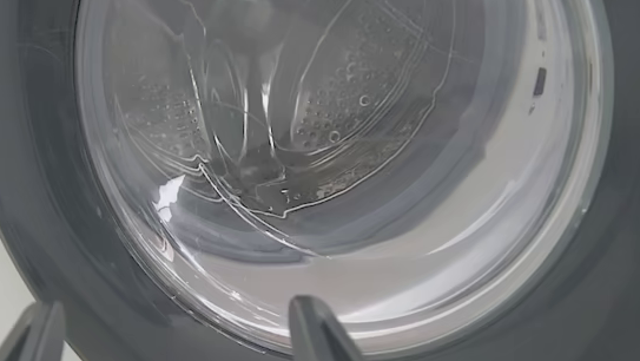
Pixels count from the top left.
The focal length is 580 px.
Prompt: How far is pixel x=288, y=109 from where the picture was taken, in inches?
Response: 17.5 in.

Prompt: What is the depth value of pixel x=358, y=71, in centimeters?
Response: 44.1 cm.

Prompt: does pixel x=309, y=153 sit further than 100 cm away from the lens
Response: No.

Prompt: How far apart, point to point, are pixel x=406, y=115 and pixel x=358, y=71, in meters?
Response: 0.048 m.

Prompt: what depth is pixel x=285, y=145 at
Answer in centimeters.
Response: 45.6 cm.

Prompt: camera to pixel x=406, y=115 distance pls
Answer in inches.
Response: 18.0 in.

